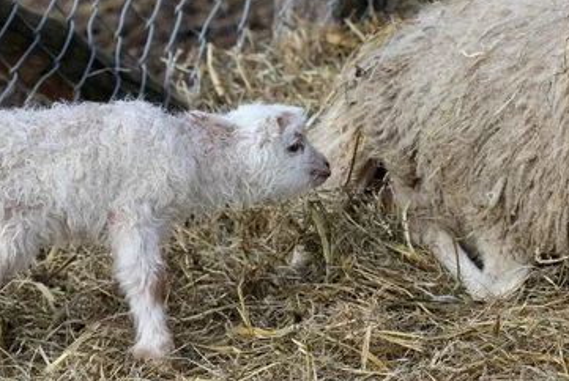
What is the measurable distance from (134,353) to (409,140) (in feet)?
3.94

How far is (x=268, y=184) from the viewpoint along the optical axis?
14.0ft

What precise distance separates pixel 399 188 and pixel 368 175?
0.19m

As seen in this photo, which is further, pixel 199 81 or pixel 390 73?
pixel 199 81

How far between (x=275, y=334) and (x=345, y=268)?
46 cm

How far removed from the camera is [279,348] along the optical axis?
4.07 meters

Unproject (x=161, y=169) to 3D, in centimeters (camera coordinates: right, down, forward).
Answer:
(-34, -6, 400)

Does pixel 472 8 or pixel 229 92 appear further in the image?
pixel 229 92

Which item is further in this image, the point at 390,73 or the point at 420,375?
the point at 390,73

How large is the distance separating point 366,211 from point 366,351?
955mm

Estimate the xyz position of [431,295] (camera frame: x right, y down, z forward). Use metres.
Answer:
(0.44, 0.31, 4.34)

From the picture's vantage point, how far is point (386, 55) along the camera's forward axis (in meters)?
4.91

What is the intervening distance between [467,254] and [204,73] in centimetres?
171

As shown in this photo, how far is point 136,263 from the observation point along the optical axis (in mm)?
3967

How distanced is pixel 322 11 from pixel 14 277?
203cm

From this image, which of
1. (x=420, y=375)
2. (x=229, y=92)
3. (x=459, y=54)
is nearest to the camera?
(x=420, y=375)

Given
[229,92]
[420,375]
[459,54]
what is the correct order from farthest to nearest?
[229,92] → [459,54] → [420,375]

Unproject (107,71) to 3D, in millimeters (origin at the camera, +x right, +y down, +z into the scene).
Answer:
(-646, -436, 5338)

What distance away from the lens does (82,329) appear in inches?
169

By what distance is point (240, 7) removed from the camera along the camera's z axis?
6713mm

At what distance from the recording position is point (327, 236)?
4.64m

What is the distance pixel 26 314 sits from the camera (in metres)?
4.41

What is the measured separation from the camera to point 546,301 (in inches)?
166
